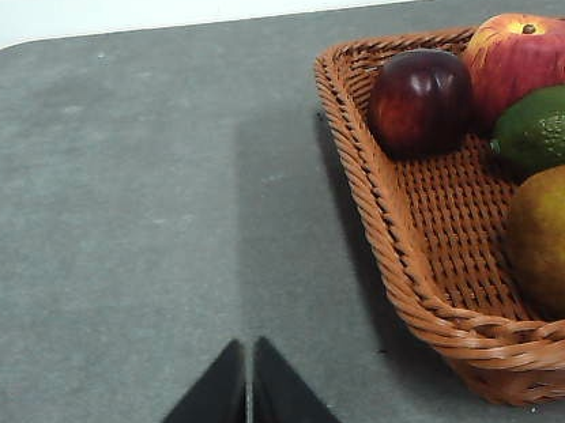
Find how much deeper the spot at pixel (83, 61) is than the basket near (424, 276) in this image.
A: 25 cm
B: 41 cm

B

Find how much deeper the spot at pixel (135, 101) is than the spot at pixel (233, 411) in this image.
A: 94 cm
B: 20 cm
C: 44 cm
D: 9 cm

C

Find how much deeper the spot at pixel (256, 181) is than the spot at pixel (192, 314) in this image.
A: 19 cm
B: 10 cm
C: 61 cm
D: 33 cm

B

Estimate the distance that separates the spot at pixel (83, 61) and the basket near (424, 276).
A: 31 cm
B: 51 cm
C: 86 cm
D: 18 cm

B

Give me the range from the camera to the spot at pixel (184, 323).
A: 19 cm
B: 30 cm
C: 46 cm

B

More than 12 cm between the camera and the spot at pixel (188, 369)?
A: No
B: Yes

B

